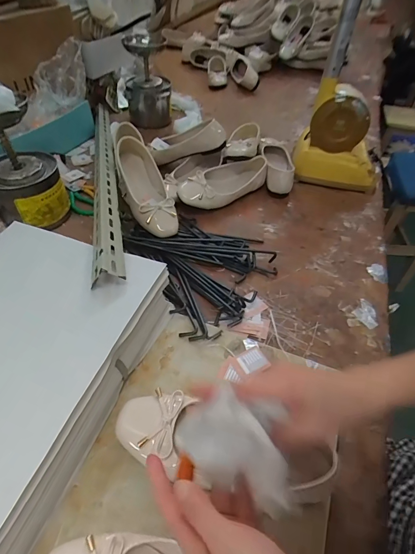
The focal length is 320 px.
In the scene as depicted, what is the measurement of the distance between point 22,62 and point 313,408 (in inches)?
47.19

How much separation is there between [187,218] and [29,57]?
74.3 cm

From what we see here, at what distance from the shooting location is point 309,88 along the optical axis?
113.2 cm

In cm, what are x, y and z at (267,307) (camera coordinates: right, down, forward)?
(10.1, 5.1, 54.1)

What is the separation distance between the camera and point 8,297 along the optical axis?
1.549ft

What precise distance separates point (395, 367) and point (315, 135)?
2.021ft

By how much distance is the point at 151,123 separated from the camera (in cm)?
101.8

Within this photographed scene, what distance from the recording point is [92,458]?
37.7cm

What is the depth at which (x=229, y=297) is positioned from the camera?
0.53m

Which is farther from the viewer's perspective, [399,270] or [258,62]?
[399,270]

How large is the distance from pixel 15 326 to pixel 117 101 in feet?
2.88

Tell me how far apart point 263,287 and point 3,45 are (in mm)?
1006

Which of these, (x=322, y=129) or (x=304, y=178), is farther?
(x=304, y=178)

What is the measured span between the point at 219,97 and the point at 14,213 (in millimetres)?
857

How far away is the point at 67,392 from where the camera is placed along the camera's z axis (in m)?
0.48

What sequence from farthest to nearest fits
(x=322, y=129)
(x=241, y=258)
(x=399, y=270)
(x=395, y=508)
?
1. (x=399, y=270)
2. (x=322, y=129)
3. (x=241, y=258)
4. (x=395, y=508)

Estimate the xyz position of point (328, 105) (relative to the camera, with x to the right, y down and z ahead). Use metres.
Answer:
(0.255, -0.361, 0.681)

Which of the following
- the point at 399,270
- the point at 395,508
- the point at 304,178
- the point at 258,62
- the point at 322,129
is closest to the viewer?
the point at 395,508

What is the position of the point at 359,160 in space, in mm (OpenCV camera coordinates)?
(356, -271, 754)

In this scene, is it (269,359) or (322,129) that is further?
(322,129)

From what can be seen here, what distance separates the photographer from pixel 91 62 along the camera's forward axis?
120.4cm

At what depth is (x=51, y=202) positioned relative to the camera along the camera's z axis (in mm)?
625

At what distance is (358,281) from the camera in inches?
23.50
